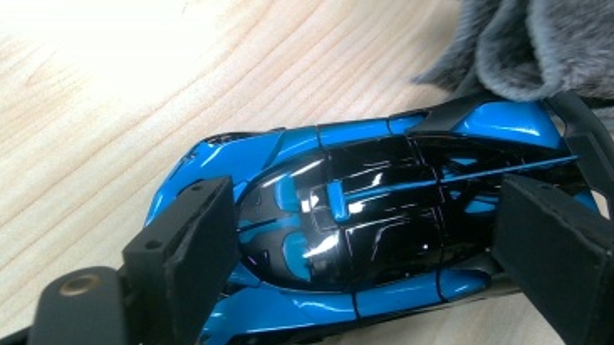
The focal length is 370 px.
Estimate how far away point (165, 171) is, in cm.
14.0
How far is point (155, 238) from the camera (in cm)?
6.4
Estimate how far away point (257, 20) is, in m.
0.175
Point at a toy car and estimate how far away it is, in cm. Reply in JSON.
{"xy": [366, 195], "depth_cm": 10.1}
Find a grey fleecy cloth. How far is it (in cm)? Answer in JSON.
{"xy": [579, 32], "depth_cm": 12.2}
